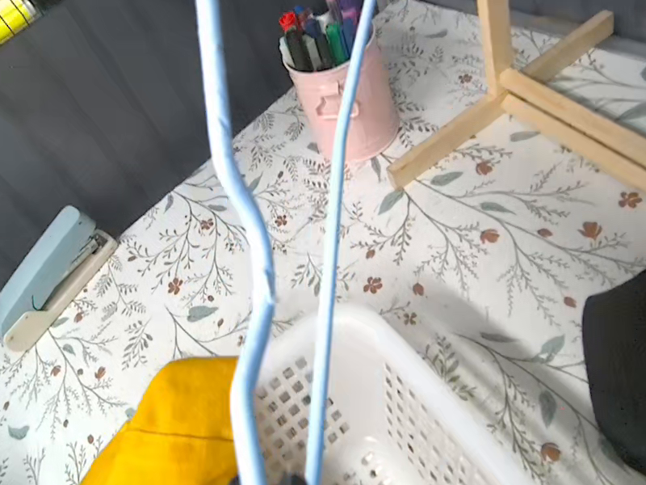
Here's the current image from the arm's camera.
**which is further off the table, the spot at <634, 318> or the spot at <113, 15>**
The spot at <113, 15>

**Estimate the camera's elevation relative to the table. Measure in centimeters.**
~39.4 cm

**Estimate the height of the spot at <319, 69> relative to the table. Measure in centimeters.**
~10.9 cm

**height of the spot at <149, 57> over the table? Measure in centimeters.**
~11.9 cm

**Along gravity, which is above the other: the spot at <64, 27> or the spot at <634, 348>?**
The spot at <64, 27>

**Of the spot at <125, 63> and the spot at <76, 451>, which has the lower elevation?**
The spot at <76, 451>

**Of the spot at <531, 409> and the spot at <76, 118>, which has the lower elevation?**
The spot at <531, 409>

